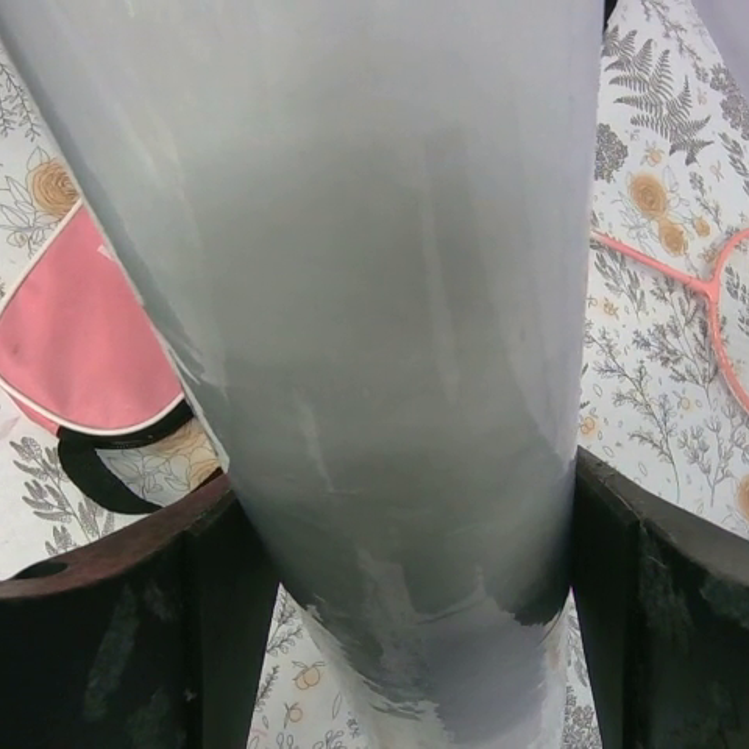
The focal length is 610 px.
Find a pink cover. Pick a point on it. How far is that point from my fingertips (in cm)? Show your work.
Where the fingertips would meet: pixel (420, 460), depth ≈ 14.9 cm
Pink cover: pixel (75, 351), depth ≈ 30.9 cm
Forward = object depth - fingertip depth = 30.9 - 14.9 = 16.0 cm
Right of the fingertips ≈ -17.8 cm
Down from the fingertips ≈ -3.4 cm
Total distance = sqrt(forward^2 + right^2 + down^2) = sqrt(16.0^2 + (-17.8)^2 + (-3.4)^2) = 24.2 cm
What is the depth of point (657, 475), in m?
0.452
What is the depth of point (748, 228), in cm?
53.9
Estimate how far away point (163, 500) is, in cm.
32.9
